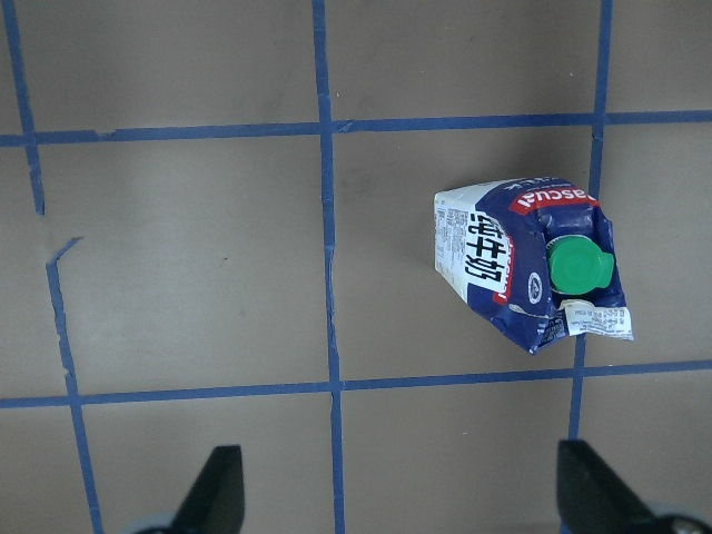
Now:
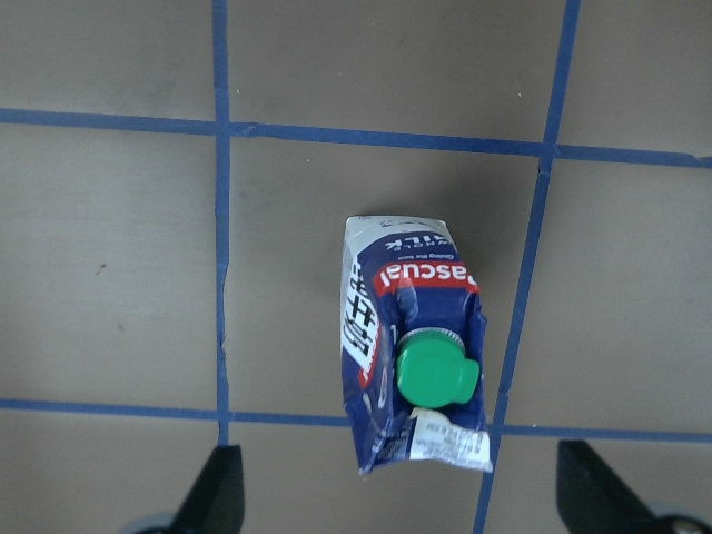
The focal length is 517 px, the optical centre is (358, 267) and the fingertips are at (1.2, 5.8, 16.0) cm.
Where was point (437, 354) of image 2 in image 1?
[580, 251]
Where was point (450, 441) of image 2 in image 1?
[597, 319]
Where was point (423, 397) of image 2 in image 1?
[572, 287]
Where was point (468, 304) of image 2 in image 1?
[593, 215]
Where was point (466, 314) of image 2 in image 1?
[593, 222]
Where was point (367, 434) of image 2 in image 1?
[527, 327]
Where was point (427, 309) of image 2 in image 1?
[563, 221]
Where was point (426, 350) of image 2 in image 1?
[571, 249]
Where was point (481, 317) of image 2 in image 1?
[607, 221]
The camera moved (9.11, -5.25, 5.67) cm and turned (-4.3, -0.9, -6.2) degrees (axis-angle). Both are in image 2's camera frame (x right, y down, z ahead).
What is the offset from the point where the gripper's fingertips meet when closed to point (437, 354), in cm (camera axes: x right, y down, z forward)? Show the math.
Same point in image 1: (580, 251)
Lens distortion: small
With the camera's turn undone = (580, 251) rotated by (4.3, 0.9, 6.2) degrees = (593, 237)
Parallax in x = 593 − 437 = 156 px
Pixels from centre = 593 − 358 = 235 px
Depth = (focal length × move right − pixels from centre × move ahead) ÷ parallax = (517 × 9.11 − 235 × 5.67) ÷ 156 = (4709.87 − 1332.45) ÷ 156 = 3377.42 ÷ 156 = 21.7 cm
Right of the camera = (x − centre x) × depth ÷ focal length = (437 − 358) × 21.7 ÷ 517 = 3.3 cm
Down from the camera = (y − centre y) × depth ÷ focal length = (354 − 267) × 21.7 ÷ 517 = 3.7 cm
Offset = (right, down, depth) − fingertips = (3.3, 3.7, 21.7) − (1.2, 5.8, 16.0) = (2.1, -2.1, 5.7) cm
If I closed now, would that point be between the fingertips? no
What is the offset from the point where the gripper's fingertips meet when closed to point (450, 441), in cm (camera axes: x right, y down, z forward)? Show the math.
Same point in image 1: (597, 319)
Lens distortion: small
With the camera's turn undone = (597, 319) rotated by (4.3, 0.9, 6.2) degrees = (600, 306)
Parallax in x = 600 − 450 = 150 px
Pixels from centre = 600 − 358 = 242 px
Depth = (focal length × move right − pixels from centre × move ahead) ÷ parallax = (517 × 9.11 − 242 × 5.67) ÷ 150 = (4709.87 − 1372.14) ÷ 150 = 3337.73 ÷ 150 = 22.3 cm
Right of the camera = (x − centre x) × depth ÷ focal length = (450 − 358) × 22.3 ÷ 517 = 4.0 cm
Down from the camera = (y − centre y) × depth ÷ focal length = (441 − 267) × 22.3 ÷ 517 = 7.5 cm
Offset = (right, down, depth) − fingertips = (4.0, 7.5, 22.3) − (1.2, 5.8, 16.0) = (2.8, 1.7, 6.3) cm
If I closed now, would that point be between the fingertips? no
